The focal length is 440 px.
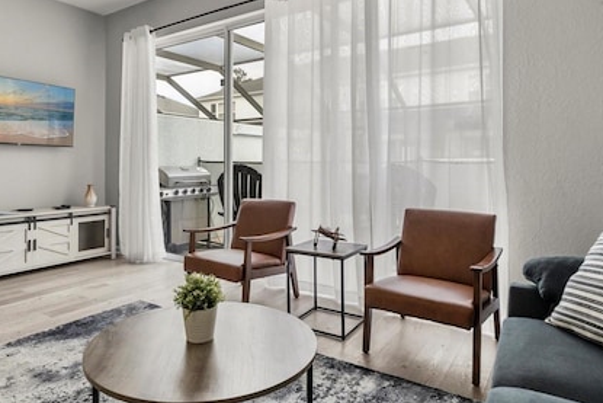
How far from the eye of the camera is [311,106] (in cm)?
332

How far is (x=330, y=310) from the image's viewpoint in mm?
3194

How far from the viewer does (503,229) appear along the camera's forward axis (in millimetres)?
2717

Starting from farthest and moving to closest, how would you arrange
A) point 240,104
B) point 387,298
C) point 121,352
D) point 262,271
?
point 240,104
point 262,271
point 387,298
point 121,352

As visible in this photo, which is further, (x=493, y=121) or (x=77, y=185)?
(x=77, y=185)

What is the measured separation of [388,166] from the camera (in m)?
3.00

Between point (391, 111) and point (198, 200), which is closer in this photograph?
point (391, 111)

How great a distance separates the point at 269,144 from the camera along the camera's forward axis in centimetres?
355

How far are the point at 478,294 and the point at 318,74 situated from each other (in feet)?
6.33

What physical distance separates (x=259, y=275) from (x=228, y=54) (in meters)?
2.30

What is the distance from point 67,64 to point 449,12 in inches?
158

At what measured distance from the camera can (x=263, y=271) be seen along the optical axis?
2908 mm

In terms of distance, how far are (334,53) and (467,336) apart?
2.07 metres

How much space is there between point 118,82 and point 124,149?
0.88 meters

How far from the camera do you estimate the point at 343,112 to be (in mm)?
3177

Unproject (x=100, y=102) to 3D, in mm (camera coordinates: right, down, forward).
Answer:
(-2419, -1190, 4981)

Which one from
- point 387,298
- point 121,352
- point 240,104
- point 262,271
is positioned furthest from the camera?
point 240,104

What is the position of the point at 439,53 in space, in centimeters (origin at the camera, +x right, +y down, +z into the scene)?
(86, -94, 277)

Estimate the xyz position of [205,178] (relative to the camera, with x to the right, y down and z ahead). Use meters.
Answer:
(-1.03, -0.25, 4.56)

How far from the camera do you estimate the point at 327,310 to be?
126 inches

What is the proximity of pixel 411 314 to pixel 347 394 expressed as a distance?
48 centimetres

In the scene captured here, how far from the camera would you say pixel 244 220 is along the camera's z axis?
3358 millimetres

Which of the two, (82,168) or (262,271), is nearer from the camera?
(262,271)
